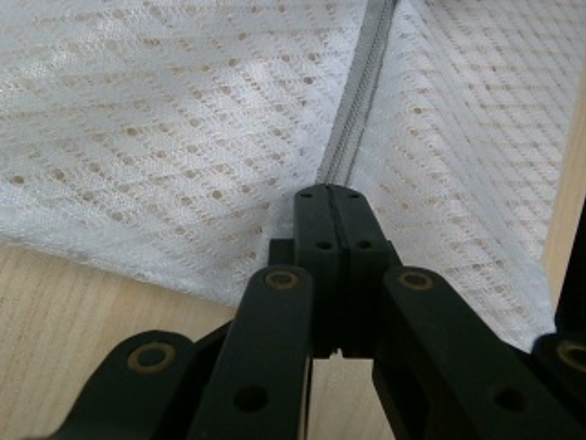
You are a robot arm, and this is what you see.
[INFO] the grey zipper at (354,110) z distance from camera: 11.4 centimeters.
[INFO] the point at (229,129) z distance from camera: 10.5 centimeters.
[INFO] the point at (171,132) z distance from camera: 10.1 centimeters.
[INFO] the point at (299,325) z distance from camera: 6.0 centimeters.
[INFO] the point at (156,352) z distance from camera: 5.9 centimeters.
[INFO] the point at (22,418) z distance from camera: 9.2 centimeters.
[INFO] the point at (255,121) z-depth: 10.6 centimeters.
